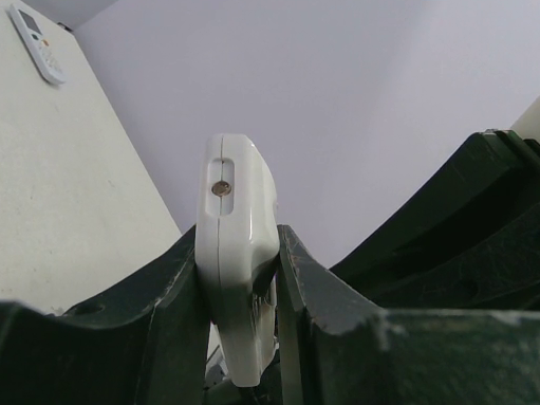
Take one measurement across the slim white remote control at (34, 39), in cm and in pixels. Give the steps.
Actual span ≈ 14.4 cm
Endpoints: (16, 6), (58, 84)
Apparent span = √((58 − 16)² + (84 − 6)²) = 89 px
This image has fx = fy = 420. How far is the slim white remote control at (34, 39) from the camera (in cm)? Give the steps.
Depth = focal length × actual span / apparent span = 420 × 14.4 / 89 = 68.0 cm
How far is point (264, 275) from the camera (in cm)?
11.5
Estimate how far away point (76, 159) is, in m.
0.608
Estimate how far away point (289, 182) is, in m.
0.847
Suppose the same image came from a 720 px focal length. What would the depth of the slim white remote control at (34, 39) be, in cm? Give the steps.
Depth = focal length × actual span / apparent span = 720 × 14.4 / 89 = 116.5 cm
